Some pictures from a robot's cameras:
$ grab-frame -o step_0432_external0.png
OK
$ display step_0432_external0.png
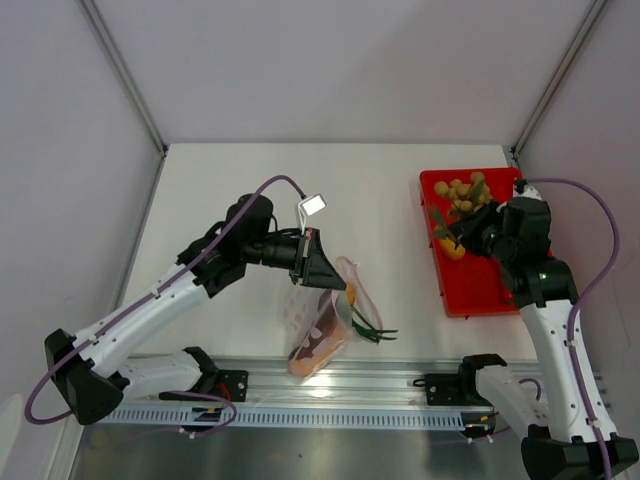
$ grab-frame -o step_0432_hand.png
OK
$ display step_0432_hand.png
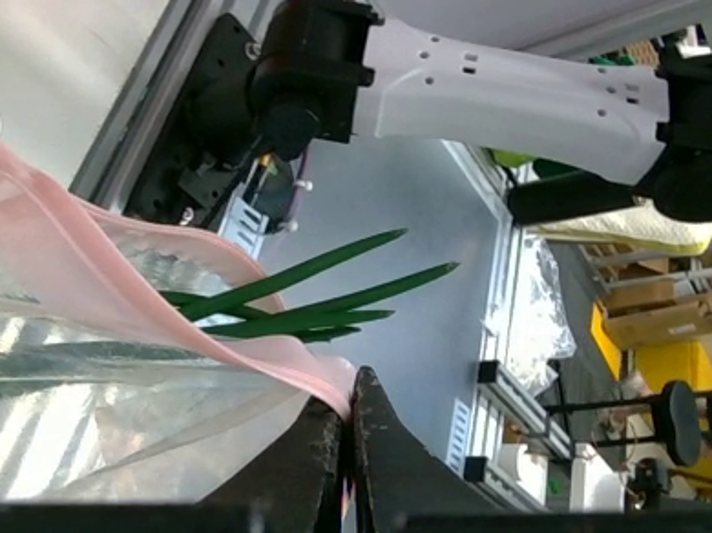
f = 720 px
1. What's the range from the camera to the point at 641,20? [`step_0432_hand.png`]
28.6 inches.
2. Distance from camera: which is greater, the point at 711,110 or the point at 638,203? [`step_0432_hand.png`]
The point at 638,203.
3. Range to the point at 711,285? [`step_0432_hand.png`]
160.5 inches.
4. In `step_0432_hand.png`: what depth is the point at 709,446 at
114.4 inches.
